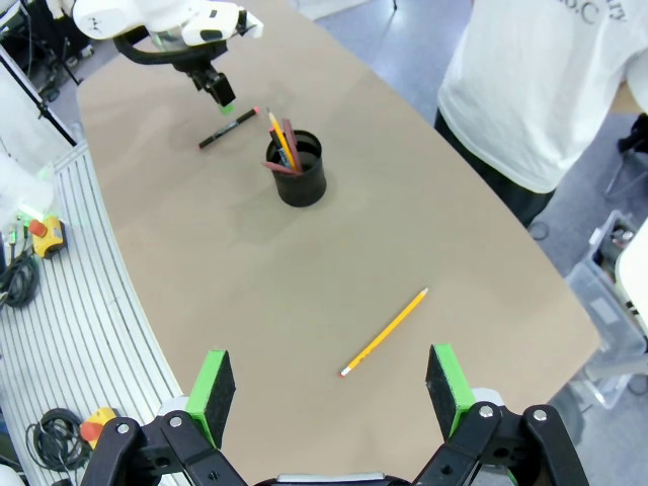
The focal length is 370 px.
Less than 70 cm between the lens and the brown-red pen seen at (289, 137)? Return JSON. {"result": true}
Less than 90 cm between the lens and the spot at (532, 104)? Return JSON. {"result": true}
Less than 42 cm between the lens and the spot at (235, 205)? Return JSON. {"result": false}
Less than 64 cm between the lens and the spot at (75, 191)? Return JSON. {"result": false}
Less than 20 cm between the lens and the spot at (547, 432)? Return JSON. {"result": true}
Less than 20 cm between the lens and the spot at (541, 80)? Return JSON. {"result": false}
